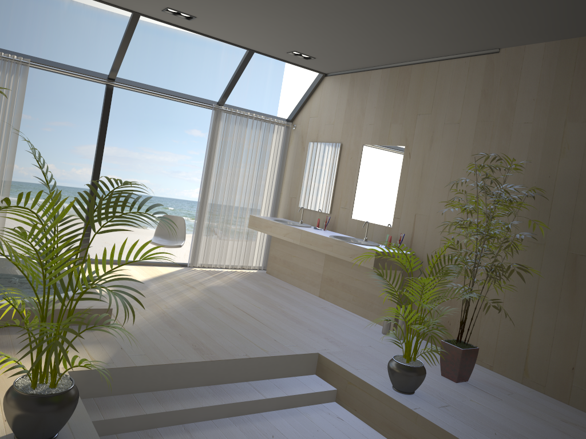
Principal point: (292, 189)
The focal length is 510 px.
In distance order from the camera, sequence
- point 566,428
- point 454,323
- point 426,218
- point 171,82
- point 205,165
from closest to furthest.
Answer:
point 566,428, point 454,323, point 426,218, point 205,165, point 171,82

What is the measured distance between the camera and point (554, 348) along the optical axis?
3811 mm

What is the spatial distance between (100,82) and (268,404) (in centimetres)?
402

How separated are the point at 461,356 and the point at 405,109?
2.66m

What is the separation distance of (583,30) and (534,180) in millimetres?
1181

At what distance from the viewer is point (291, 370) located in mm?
3811

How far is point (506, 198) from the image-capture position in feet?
12.3

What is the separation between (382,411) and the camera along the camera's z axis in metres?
3.34

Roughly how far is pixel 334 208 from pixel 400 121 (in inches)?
53.9

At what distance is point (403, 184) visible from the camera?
5.26m

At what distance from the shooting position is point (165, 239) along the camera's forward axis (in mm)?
5922

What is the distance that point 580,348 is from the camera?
144 inches

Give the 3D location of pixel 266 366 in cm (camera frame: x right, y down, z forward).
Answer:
(-19, 129, 368)

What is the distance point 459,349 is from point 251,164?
3.83 meters

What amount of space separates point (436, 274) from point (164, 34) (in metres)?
14.5

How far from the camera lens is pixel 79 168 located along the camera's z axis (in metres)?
15.3

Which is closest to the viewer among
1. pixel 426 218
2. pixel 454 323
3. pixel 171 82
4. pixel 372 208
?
pixel 454 323

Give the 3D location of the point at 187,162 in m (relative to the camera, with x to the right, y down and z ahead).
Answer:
(-3.42, -0.88, 16.49)

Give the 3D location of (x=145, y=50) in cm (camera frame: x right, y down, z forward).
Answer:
(-461, -432, 1578)

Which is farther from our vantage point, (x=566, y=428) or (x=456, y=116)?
(x=456, y=116)

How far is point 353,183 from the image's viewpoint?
19.4 feet

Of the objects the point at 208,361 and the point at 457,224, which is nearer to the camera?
the point at 208,361

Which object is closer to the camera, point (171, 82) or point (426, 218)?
point (426, 218)
